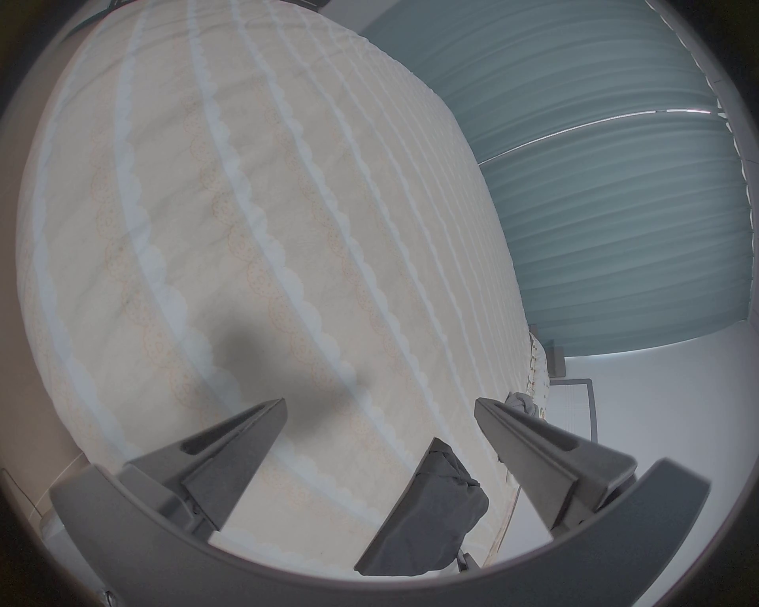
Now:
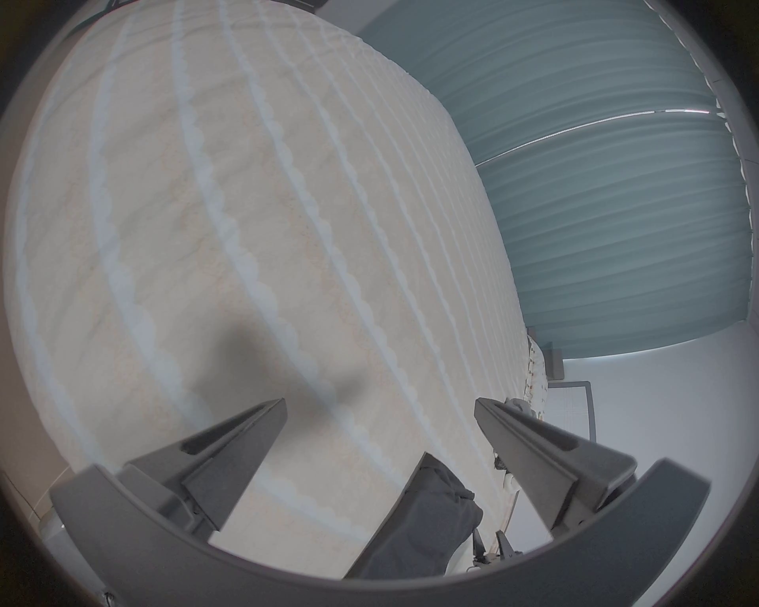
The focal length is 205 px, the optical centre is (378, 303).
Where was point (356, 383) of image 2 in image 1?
[373, 365]
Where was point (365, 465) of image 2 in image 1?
[381, 447]
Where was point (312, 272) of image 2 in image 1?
[334, 261]
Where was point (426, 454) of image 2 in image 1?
[435, 439]
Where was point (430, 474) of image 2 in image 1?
[439, 457]
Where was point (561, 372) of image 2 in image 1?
[562, 369]
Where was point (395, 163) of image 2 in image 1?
[403, 161]
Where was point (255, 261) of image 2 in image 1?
[282, 248]
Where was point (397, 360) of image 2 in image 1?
[409, 346]
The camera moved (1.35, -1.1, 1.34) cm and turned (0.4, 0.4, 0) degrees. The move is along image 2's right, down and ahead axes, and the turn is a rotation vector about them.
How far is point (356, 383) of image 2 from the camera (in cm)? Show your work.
Match in image 1: (373, 365)
Lens distortion: small
With the camera's turn undone = (373, 365) rotated by (-0.4, -0.4, 0) degrees = (372, 367)
Parallax in x = 372 - 356 = 16 px
Pixels from centre = 372 - 378 = -6 px
Depth = (focal length * move right - pixels from centre * move ahead) / parallax = (205 * 1.35 - (-6) * 1.34) / 16 = (276.75 - (-8.04)) / 16 = 284.79 / 16 = 17.8 cm
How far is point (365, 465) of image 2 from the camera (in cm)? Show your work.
Match in image 1: (381, 447)
Lens distortion: too large to triangulate
Depth: about 16.6 cm
